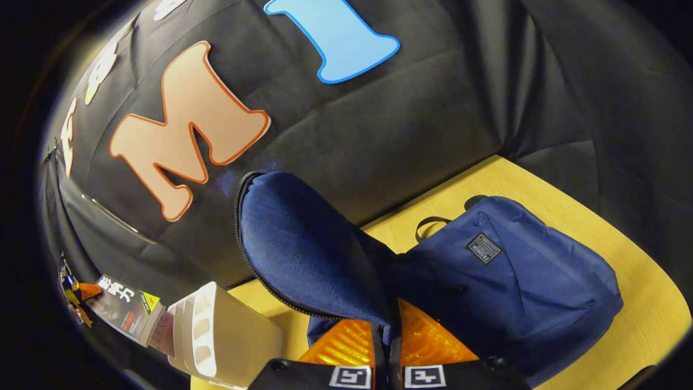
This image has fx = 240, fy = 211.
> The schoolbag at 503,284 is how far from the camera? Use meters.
0.195m.
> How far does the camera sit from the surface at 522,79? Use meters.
0.315m.
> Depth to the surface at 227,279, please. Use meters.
0.607m.
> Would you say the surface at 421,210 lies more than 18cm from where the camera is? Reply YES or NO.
YES.
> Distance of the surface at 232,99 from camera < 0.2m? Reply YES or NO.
NO.
